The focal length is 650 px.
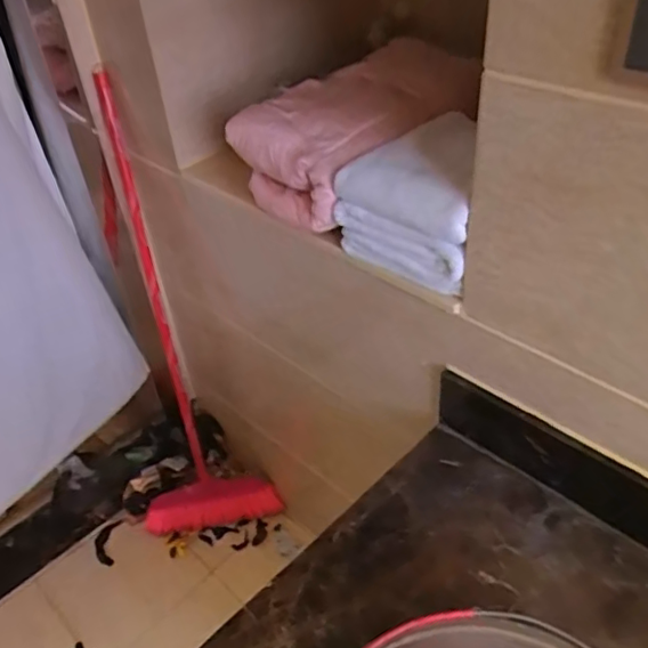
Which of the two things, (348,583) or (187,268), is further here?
(187,268)

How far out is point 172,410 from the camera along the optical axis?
190.7cm

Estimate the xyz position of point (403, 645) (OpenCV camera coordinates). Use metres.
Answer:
(0.065, 0.264, 0.532)

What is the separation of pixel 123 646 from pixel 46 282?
2.727ft

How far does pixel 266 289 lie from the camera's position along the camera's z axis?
1553 millimetres

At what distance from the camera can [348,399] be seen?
166.5 cm

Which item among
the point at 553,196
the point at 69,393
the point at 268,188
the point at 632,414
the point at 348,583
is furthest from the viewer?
the point at 69,393

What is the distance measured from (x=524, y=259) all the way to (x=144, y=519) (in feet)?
4.54

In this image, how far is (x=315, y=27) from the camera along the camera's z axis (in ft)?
3.55

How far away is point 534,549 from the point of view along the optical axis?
2.513ft

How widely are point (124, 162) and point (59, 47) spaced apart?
524 millimetres

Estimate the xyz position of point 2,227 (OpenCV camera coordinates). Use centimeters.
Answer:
(-57.4, -17.2, 115.5)

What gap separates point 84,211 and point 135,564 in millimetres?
904

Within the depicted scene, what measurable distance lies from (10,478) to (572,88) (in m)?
1.37

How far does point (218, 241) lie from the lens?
4.719ft

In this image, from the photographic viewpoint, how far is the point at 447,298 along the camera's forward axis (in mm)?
781

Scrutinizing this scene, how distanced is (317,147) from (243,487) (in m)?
1.10

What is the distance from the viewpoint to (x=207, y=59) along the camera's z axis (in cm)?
105.5

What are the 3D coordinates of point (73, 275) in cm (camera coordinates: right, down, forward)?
(-53.1, -10.3, 137.1)

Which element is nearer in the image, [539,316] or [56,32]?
[539,316]

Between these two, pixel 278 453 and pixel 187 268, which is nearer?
pixel 187 268

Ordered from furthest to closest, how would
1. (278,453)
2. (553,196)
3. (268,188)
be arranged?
(278,453)
(268,188)
(553,196)

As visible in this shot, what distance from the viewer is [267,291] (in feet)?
5.11
